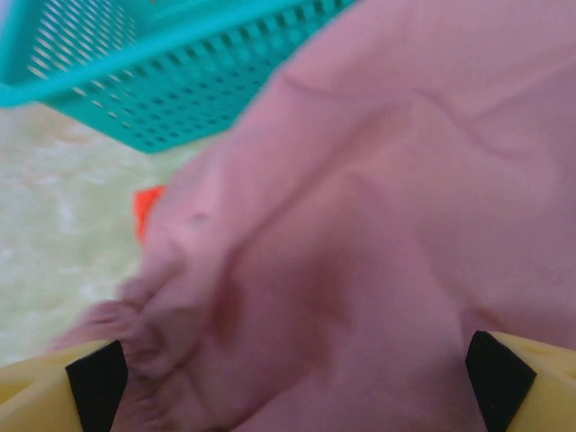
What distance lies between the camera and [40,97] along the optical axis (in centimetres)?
18.7

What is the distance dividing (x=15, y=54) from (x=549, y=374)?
29.9 cm

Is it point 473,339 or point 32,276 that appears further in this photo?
point 32,276

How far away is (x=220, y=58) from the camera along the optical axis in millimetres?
198

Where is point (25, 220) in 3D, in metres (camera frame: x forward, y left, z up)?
(0.292, 0.223, -0.003)

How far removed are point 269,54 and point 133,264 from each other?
167 millimetres

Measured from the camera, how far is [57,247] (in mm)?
270

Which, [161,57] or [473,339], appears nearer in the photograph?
[473,339]

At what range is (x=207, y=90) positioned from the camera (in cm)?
22.3

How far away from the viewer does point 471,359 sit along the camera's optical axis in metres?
0.09

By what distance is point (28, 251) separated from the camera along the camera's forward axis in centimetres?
27.6

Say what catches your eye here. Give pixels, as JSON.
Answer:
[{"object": "pink shorts", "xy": [360, 225]}]

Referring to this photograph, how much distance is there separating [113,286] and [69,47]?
0.602 ft

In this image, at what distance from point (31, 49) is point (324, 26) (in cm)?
19.4

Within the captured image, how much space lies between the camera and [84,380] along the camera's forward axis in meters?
0.08

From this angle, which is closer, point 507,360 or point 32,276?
point 507,360

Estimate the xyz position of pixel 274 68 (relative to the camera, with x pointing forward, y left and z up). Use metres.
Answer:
(0.219, 0.010, 0.092)

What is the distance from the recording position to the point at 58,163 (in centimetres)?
31.6
